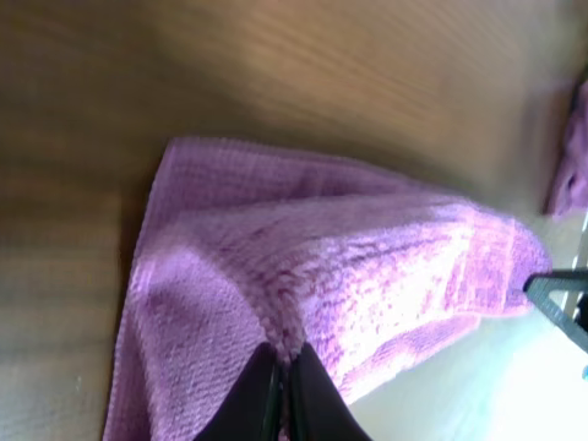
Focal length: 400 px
Query: Quick one: depth of pixel <277, 370> in inches?
Result: Approximately 3.0 inches
Query: So how far away from us is pixel <16, 135> in this picture in inches?
Result: Approximately 3.6 inches
Query: Quick one: depth of pixel <190, 277> in inches?
Result: Approximately 4.7 inches
Query: I need to know which of pixel <439, 179> and pixel <105, 183> is farther from the camera.
Result: Pixel <439, 179>
Query: Ranking pixel <145, 47> and pixel <506, 65> by distance from the camera, which comes out farther?
Result: Pixel <506, 65>
Query: distance from pixel <145, 47> to pixel <105, 183> in inches?
Result: Approximately 1.6 inches
